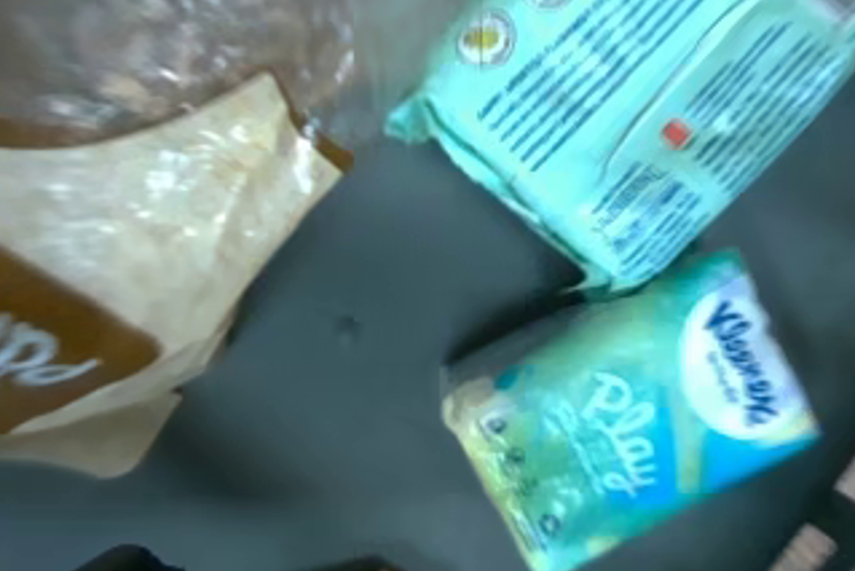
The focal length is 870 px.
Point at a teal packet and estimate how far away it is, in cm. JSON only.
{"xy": [628, 408], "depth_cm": 18.7}
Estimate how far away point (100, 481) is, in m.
0.21
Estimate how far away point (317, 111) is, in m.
0.15
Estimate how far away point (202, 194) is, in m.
0.14
